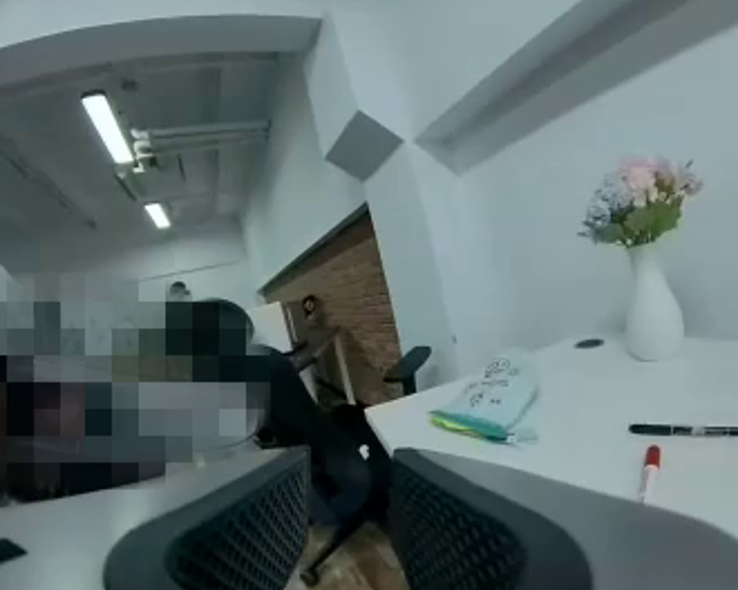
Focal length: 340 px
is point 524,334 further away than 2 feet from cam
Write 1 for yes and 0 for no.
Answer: 1
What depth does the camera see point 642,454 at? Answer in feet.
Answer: About 0.9 feet.
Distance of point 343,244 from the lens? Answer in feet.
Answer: About 7.7 feet.
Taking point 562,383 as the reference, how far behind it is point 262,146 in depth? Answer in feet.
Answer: About 9.6 feet.
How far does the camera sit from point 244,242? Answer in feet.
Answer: About 18.4 feet.
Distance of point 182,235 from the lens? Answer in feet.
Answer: About 17.4 feet.
